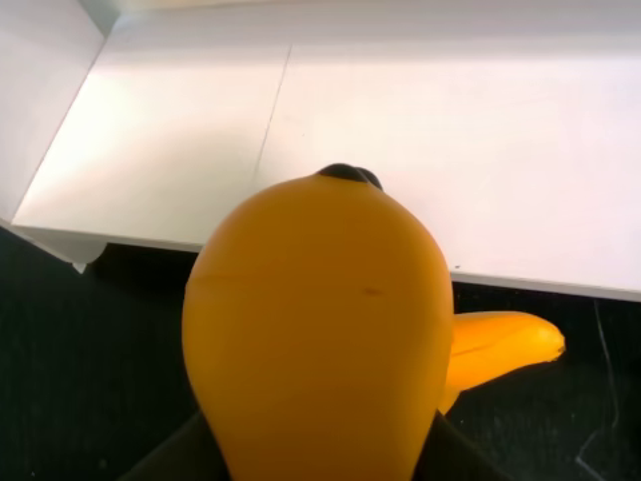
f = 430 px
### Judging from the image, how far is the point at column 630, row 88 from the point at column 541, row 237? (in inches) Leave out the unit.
3.8

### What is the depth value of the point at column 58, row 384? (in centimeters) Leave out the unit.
31.6

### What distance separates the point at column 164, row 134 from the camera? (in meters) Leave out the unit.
0.275

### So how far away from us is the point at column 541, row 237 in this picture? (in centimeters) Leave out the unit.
20.2

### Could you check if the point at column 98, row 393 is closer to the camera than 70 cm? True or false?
true

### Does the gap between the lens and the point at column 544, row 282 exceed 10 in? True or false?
false

